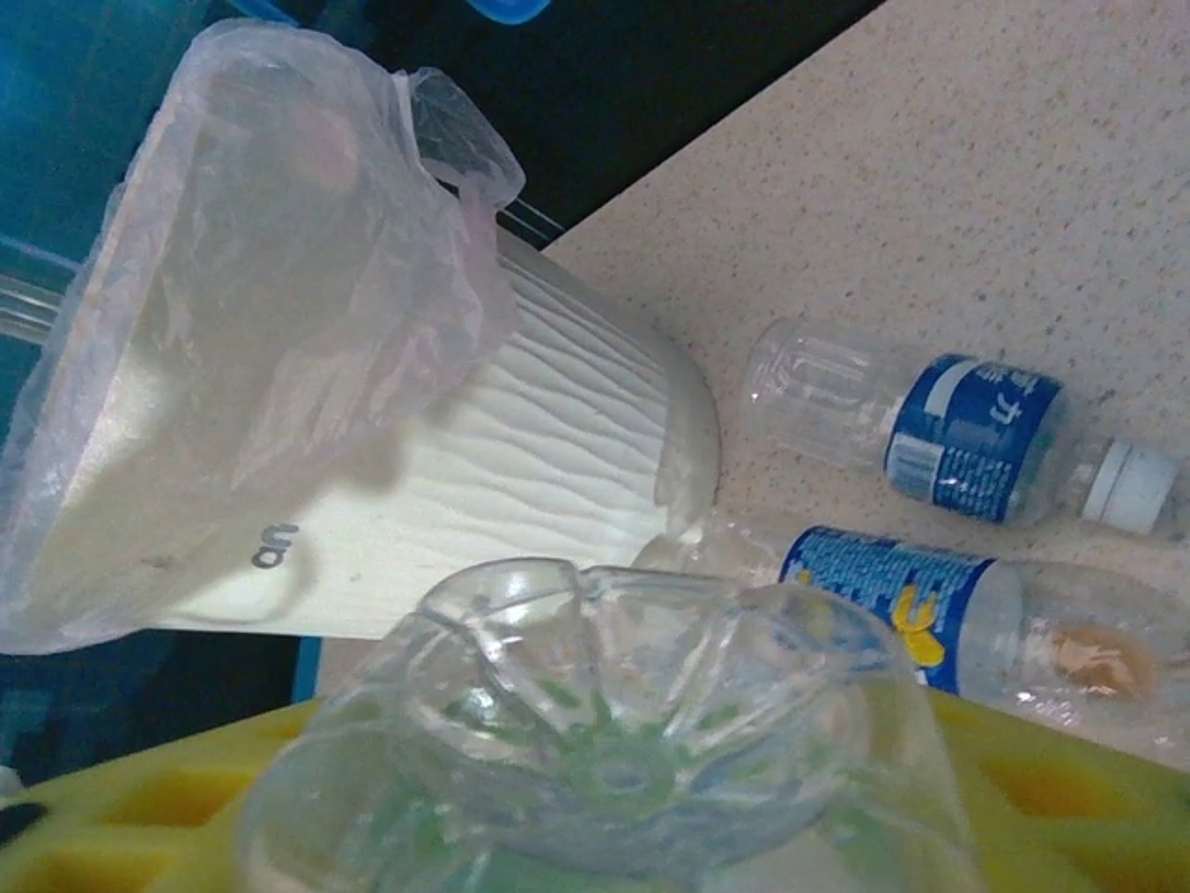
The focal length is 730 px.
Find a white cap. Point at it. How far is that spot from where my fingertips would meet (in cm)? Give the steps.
Where the fingertips would meet: pixel (608, 724), depth ≈ 9.3 cm
White cap: pixel (1135, 479), depth ≈ 24.9 cm
Forward = object depth - fingertip depth = 24.9 - 9.3 = 15.6 cm
Right of the fingertips ≈ 18.5 cm
Down from the fingertips ≈ -2.6 cm
Straight-line distance = √(forward² + right² + down²) = √(15.6² + 18.5² + (-2.6)²) = 24.3 cm
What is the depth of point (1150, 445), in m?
0.27
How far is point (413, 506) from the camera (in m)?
0.29
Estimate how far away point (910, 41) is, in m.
0.41
